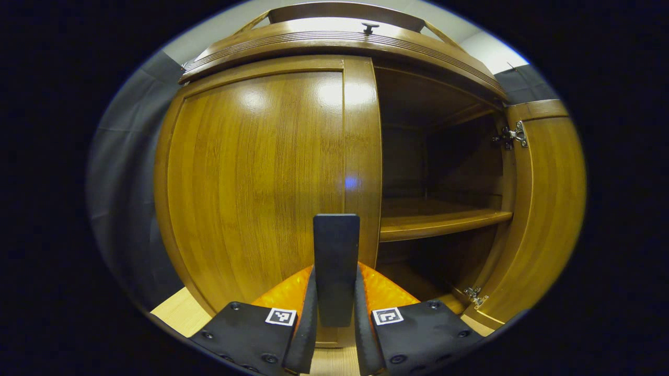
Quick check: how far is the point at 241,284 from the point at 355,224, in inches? Around 6.7 inches.
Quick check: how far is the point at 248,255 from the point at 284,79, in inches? Around 8.3 inches.
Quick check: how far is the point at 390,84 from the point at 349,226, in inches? Around 8.6 inches.
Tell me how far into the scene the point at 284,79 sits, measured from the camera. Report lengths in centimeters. Approximately 13.0 centimeters.
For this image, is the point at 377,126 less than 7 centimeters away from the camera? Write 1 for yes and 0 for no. 0
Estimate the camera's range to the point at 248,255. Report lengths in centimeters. 14.8 centimeters.
